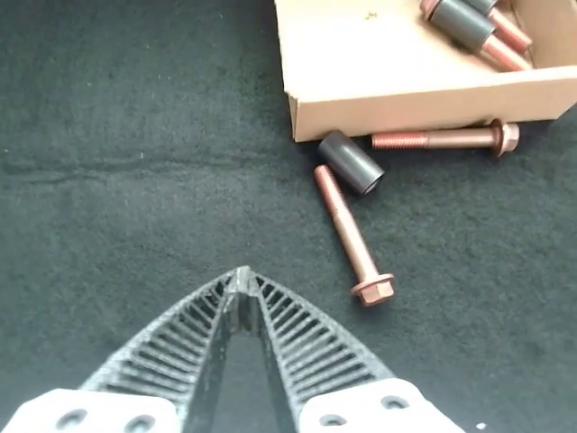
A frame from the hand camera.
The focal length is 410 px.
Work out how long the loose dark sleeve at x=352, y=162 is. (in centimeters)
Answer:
3.9
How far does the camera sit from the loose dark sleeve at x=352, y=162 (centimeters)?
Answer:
21.7
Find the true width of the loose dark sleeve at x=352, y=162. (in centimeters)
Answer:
1.9
